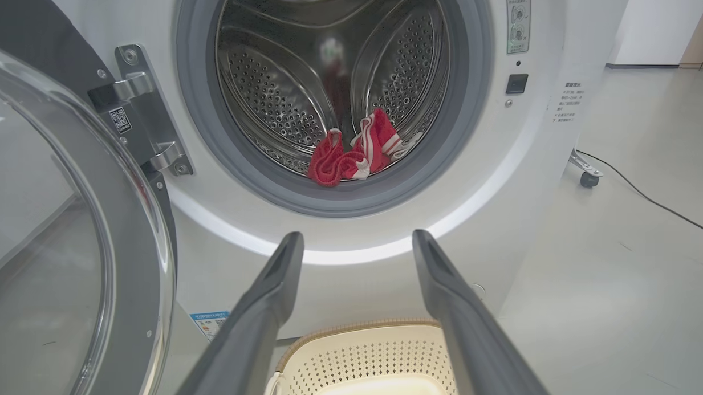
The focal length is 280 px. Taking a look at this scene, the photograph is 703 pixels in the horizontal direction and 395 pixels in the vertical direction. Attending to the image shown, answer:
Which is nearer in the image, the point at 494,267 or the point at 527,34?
the point at 527,34

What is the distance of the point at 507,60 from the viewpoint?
27.8 cm

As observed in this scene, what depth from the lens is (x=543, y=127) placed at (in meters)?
0.314

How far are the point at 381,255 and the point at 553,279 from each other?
1.814ft

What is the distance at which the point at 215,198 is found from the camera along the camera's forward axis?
1.119 ft

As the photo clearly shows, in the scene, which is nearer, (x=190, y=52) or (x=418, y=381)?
(x=190, y=52)

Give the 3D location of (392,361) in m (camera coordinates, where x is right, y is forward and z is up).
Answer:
(0.067, 0.444, -0.268)

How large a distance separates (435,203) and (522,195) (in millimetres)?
111

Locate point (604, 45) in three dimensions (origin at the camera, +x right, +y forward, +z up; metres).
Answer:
(0.245, 0.261, 0.148)

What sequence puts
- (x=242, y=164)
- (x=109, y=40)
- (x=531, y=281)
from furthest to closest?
(x=531, y=281) → (x=242, y=164) → (x=109, y=40)

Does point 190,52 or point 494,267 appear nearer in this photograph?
point 190,52

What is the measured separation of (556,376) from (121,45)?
0.785 m

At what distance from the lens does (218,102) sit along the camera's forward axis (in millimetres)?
299

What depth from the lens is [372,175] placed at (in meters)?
0.384

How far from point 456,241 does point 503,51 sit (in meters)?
0.244

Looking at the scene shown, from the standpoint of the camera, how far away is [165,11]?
234 millimetres

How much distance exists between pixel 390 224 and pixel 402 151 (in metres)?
0.104

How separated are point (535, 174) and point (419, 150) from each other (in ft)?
0.480

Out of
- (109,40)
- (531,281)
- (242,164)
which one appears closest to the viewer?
(109,40)

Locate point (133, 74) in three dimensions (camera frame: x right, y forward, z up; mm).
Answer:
(-195, 249, 110)

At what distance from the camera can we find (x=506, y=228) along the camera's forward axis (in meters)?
0.394

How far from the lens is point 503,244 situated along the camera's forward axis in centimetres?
41.3

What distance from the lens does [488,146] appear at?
1.083 feet
